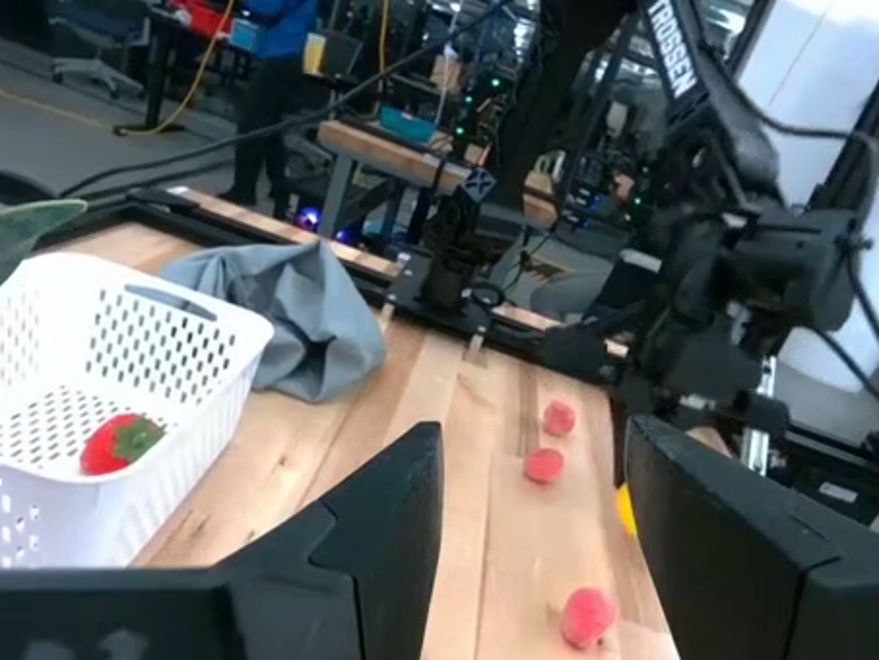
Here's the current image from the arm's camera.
Would shoving the pink ball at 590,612 rightward bring it closer to the middle of the picture?
=> no
Which sits closer to the frame's left border: the pink ball or the small red strawberry at 125,437?
=> the small red strawberry
In a y-up frame laid over the photo, is the y component of the offset vector from the small red strawberry at 125,437 toward the pink ball positive or negative?
=> negative
